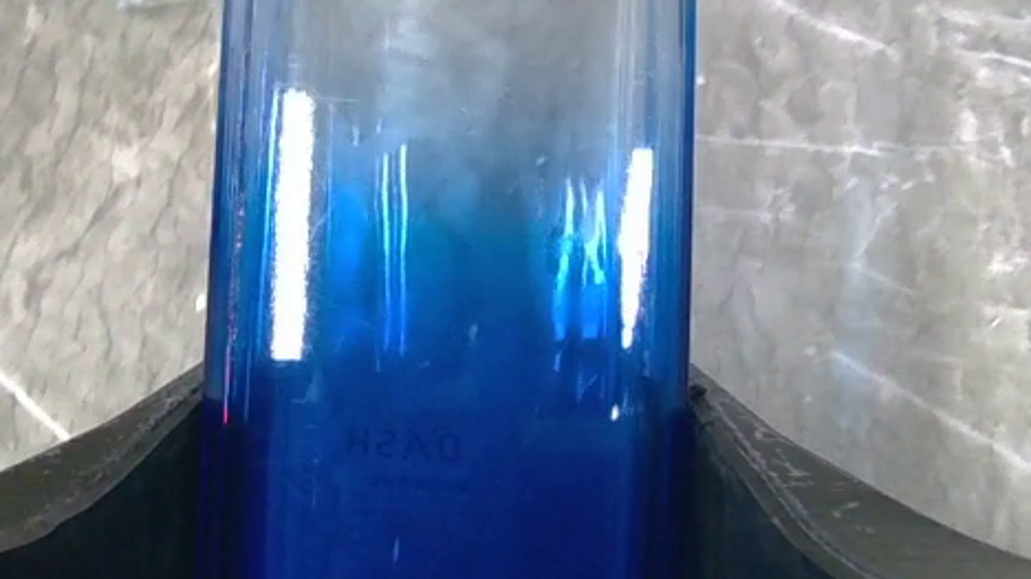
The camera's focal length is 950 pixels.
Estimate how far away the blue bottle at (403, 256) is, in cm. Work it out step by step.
Physical size ≈ 5.9 cm
Edges: (214, 254), (687, 260)
Size in the image = √((687 − 214)² + (260 − 254)²) = 473 px
Distance from the camera = focal length × physical size ÷ size in the image = 950 × 5.9 ÷ 473 = 11.8 cm
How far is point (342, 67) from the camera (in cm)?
12.1
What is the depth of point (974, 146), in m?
0.249
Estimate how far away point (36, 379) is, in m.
0.256
